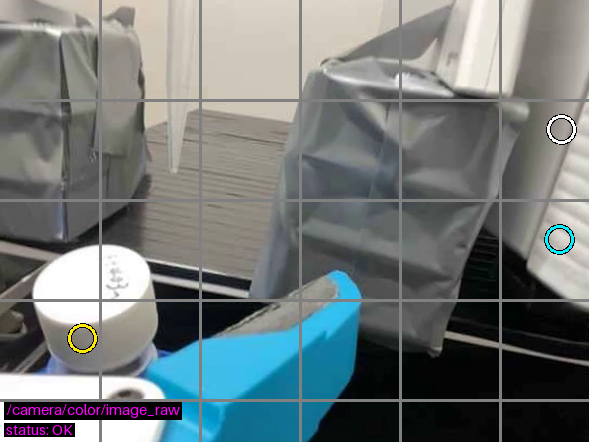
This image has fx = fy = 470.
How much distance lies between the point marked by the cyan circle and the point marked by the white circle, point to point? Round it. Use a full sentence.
The estimated distance from the point marked by the white circle to the point marked by the cyan circle is 2 inches.
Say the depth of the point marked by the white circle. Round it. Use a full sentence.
In camera coordinates, the point marked by the white circle has a depth of 8 inches.
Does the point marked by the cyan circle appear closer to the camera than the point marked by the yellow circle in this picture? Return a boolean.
False
